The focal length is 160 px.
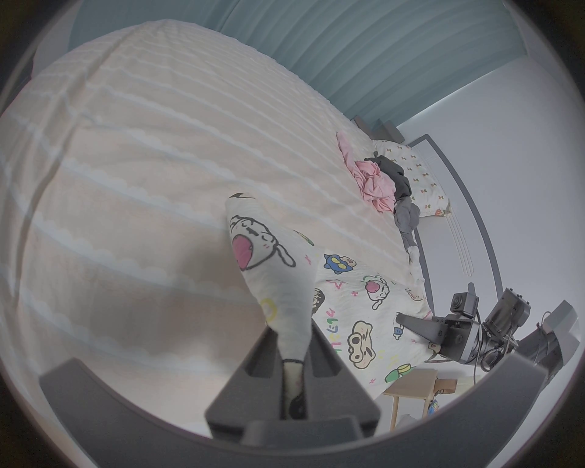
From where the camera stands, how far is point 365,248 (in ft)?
1.232

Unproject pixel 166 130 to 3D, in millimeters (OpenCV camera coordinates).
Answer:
(-182, -151, 165)

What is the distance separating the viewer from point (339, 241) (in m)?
0.313

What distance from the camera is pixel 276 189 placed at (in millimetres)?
255

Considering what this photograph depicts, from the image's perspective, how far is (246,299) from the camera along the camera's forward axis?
0.523ft

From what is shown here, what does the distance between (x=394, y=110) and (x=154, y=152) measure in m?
1.857

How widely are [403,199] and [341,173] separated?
0.436 meters

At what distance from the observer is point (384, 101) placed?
40.91 inches

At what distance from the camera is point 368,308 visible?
14.5 cm

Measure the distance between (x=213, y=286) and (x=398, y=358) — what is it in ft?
0.711

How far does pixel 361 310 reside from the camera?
0.466ft

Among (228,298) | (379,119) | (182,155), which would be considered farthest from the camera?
(379,119)

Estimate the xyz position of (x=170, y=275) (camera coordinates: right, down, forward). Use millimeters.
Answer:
(-112, 38, 121)

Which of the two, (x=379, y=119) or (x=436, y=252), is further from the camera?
(x=379, y=119)

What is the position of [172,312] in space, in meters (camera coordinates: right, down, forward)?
(-0.106, 0.070, 0.111)

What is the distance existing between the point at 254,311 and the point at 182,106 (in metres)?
0.341

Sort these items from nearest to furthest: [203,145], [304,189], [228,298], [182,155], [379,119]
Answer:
[228,298]
[182,155]
[203,145]
[304,189]
[379,119]

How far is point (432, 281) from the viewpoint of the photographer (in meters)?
0.731

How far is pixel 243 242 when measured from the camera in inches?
3.50

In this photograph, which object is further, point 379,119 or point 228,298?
point 379,119

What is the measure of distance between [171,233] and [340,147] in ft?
1.970

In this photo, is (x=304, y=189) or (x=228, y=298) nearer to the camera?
(x=228, y=298)

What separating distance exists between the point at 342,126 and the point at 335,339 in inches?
35.45
